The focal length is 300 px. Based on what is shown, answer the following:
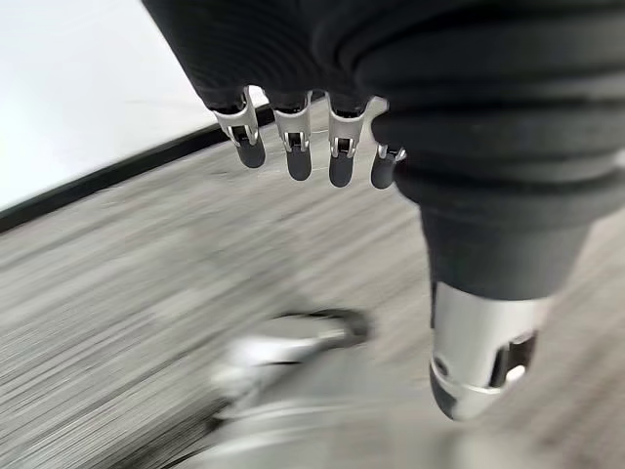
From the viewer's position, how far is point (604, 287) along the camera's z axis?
0.794 m

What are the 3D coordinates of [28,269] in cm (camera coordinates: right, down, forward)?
(-46.6, 2.9, 49.2)

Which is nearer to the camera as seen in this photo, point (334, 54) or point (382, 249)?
point (334, 54)

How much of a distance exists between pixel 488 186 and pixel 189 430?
1.962 ft

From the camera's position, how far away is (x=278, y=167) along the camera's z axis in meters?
0.627

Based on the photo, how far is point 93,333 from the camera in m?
0.500

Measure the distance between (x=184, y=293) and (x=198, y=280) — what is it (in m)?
0.032

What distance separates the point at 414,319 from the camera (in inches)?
25.20

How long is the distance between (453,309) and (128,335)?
57.1 cm

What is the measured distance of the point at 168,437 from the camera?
500mm

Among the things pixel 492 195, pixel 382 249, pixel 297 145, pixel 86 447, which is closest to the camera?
pixel 492 195

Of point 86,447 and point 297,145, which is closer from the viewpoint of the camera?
point 297,145

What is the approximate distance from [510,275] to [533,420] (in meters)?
0.824

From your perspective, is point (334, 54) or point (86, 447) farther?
point (86, 447)

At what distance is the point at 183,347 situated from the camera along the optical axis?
0.527 meters

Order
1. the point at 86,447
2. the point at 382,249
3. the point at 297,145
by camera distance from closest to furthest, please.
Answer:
the point at 297,145 < the point at 86,447 < the point at 382,249

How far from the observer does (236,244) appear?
578mm

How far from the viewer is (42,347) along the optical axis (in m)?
0.480

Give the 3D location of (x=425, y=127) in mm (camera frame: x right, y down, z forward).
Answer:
(22, -26, 63)

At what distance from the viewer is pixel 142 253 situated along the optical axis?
21.14 inches

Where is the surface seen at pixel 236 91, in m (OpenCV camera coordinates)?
(-0.025, -0.049, 0.094)

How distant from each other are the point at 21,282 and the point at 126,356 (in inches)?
7.84

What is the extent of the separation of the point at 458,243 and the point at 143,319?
0.570m
